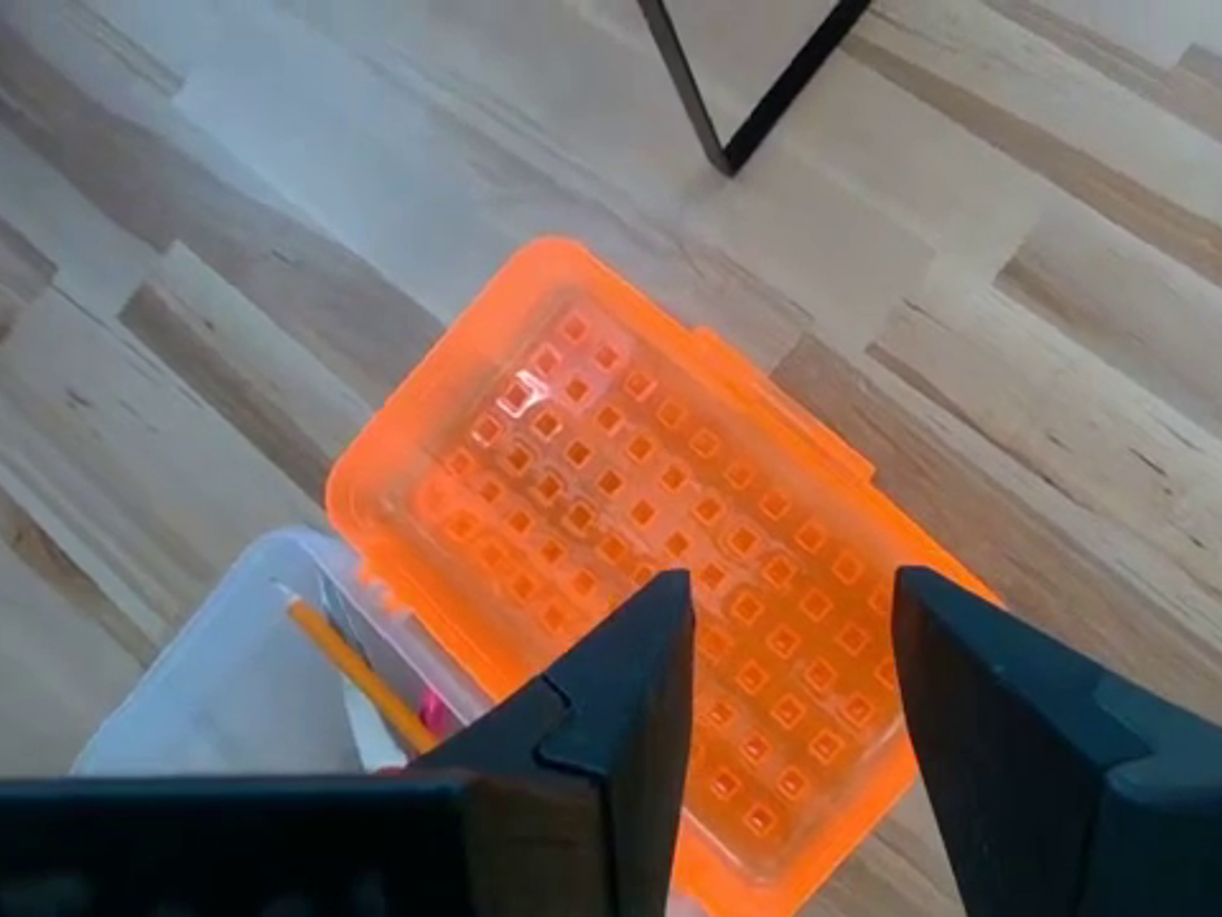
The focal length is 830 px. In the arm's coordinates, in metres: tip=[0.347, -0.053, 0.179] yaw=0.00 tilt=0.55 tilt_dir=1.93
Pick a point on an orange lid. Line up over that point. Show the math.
Orange lid: pixel (724, 566)
Going straight down, the gripper lands at: (866, 594)
Offset right in the picture ~ -0.050 m
Offset up in the picture ~ 0.009 m
Picture right, in the arm's axes = (cos(yaw), sin(yaw)) = (cos(0.00), sin(0.00)) = (1.000, 0.000)
Picture up, in the arm's axes = (-sin(yaw), cos(yaw)) = (0.000, 1.000)
Move = offset right * picture right + offset up * picture up = -0.050 * (1.000, 0.000) + 0.009 * (0.000, 1.000) = (-0.050, 0.009) m
Target = tip + move = (0.347, -0.053) + (-0.050, 0.009) = (0.297, -0.044) m
Distance to move = sqrt((-0.050)**2 + 0.009**2) = 0.051 m
Already lined up (within 0.02 m)? 0.051 >= 0.02, so no
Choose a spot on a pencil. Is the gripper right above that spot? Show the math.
Pencil: pixel (357, 661)
Going straight down, the gripper lands at: (866, 594)
Offset right in the picture ~ -0.180 m
Offset up in the picture ~ -0.025 m
Picture right, in the arm's axes = (cos(yaw), sin(yaw)) = (cos(0.00), sin(0.00)) = (1.000, 0.000)
Picture up, in the arm's axes = (-sin(yaw), cos(yaw)) = (0.000, 1.000)
Move = offset right * picture right + offset up * picture up = -0.180 * (1.000, 0.000) + (-0.025) * (0.000, 1.000) = (-0.180, -0.025) m
Target = tip + move = (0.347, -0.053) + (-0.180, -0.025) = (0.167, -0.078) m
Distance to move = sqrt((-0.180)**2 + (-0.025)**2) = 0.182 m
Lined up (within 0.02 m)? 0.182 >= 0.02, so no
